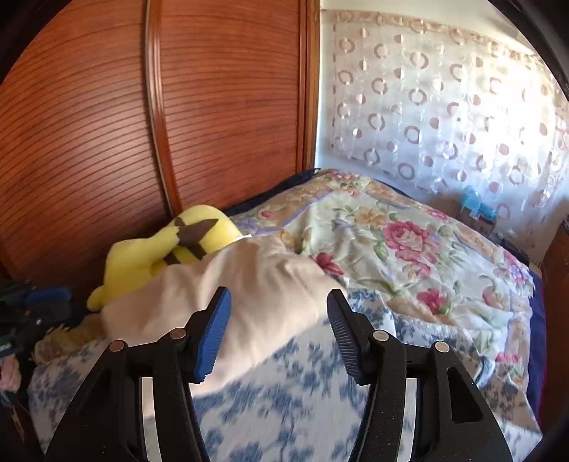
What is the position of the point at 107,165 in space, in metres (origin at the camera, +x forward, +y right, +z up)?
(0.482, -0.509, 0.210)

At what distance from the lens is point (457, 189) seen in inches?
49.29

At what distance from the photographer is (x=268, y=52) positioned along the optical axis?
2.121 feet

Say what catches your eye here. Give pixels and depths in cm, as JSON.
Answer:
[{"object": "floral quilt", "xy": [409, 249], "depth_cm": 73.7}]

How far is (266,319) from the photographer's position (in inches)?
7.49

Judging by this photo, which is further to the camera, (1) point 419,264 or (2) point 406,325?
(1) point 419,264

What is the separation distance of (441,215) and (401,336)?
0.786m

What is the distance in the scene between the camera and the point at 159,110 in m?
0.498

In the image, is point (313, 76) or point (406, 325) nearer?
point (406, 325)

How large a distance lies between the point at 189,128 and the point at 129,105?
22.0 cm

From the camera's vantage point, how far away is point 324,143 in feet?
6.329

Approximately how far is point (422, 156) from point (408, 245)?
1.079m

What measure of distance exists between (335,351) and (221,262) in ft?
0.549

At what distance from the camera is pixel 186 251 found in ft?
1.434

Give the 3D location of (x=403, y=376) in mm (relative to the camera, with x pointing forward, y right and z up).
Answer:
(50, 39, -44)

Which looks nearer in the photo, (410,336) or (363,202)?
(410,336)

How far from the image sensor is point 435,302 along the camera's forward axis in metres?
0.521

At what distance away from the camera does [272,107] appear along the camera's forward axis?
2.662 feet
